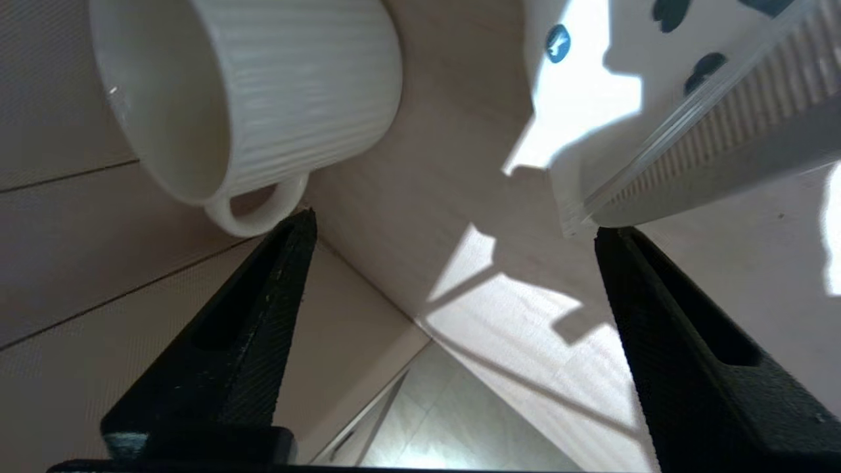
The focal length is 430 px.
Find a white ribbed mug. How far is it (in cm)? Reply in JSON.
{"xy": [252, 84], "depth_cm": 13.6}
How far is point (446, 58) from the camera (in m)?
0.190
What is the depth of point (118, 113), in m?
0.177
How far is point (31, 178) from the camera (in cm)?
19.3
